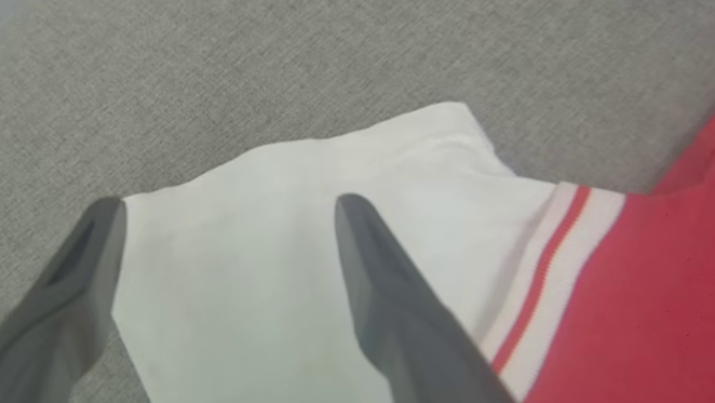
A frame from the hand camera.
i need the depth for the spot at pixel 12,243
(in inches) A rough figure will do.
6 inches
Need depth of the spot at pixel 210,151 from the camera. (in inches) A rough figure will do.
7 inches
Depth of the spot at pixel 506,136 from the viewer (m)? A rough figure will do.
0.19 metres
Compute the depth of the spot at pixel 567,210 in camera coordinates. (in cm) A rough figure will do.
18 centimetres
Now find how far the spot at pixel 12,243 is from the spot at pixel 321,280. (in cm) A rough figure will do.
11 centimetres
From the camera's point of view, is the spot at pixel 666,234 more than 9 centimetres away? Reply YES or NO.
YES
